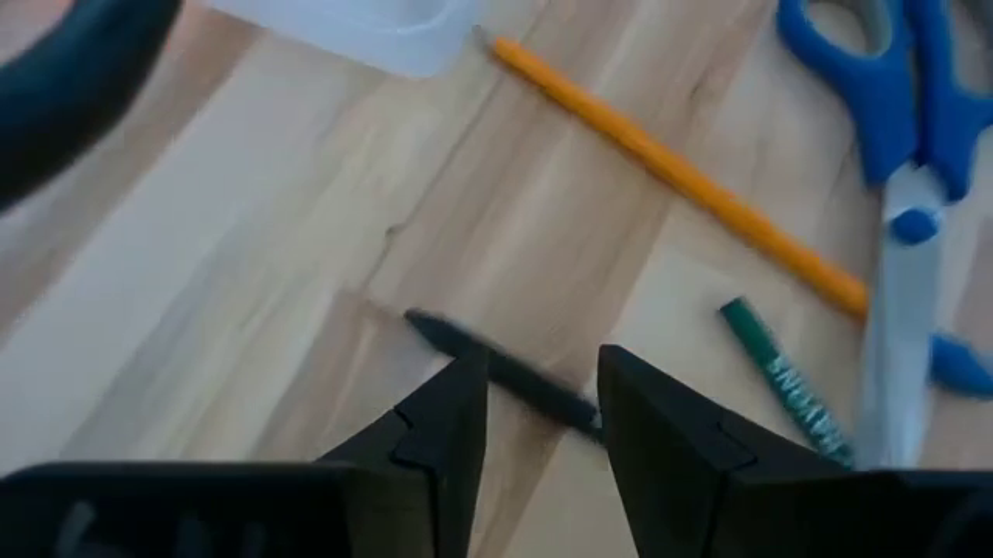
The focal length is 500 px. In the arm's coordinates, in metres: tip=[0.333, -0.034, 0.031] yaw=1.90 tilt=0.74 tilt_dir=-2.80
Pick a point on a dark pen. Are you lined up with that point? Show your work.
Dark pen: at (505, 377)
Where the gripper would land if lowered vertically: (537, 400)
Gap right in the picture ≈ -0.009 m
Gap up in the picture ≈ 0.007 m
Picture right, in the arm's axes = (cos(yaw), sin(yaw)) = (cos(1.90), sin(1.90)) = (-0.323, 0.946)
Picture up, in the arm's axes = (-sin(yaw), cos(yaw)) = (-0.946, -0.323)
Move = gap right · picture right + gap up · picture up = -0.009 · (-0.323, 0.946) + 0.007 · (-0.946, -0.323) = (-0.004, -0.011) m
New position = tip + move = (0.333, -0.034) + (-0.004, -0.011) = (0.329, -0.045) m
Distance to move = √((-0.004)² + (-0.011)²) = 0.012 m
Lined up (within 0.02 m)? 0.012 < 0.02, so yes
